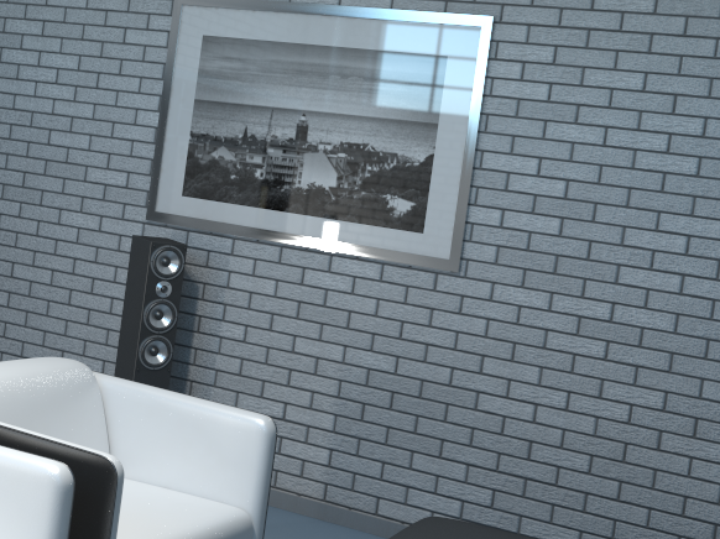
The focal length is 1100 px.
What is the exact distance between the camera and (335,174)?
4.51 m

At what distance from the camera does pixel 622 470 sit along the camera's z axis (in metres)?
4.07

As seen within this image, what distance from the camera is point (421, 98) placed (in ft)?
14.3

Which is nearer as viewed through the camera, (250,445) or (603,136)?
(250,445)

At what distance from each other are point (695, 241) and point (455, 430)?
3.88 feet

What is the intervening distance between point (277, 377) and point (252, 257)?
519mm

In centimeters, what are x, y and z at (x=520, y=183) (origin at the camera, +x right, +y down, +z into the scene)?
(62, -33, 420)

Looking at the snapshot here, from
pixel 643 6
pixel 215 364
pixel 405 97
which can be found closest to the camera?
pixel 643 6

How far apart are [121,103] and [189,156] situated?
0.45 m

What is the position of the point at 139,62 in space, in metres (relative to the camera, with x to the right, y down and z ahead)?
(-0.99, -0.93, 4.93)

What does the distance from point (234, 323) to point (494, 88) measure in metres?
1.51

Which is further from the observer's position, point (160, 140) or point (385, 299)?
point (160, 140)

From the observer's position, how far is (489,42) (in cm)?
422

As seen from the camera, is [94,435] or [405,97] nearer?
[94,435]

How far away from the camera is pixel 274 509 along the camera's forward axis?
4638 mm

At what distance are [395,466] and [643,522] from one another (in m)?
0.99

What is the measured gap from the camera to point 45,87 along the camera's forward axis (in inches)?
203

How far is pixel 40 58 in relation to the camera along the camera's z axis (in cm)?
516

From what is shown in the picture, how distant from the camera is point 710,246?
3914 millimetres

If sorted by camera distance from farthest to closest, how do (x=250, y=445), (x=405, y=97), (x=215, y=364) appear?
1. (x=215, y=364)
2. (x=405, y=97)
3. (x=250, y=445)

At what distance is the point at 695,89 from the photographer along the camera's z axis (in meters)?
3.92

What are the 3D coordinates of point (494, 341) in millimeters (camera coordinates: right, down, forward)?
(521, 280, 4264)

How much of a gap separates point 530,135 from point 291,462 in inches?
66.4
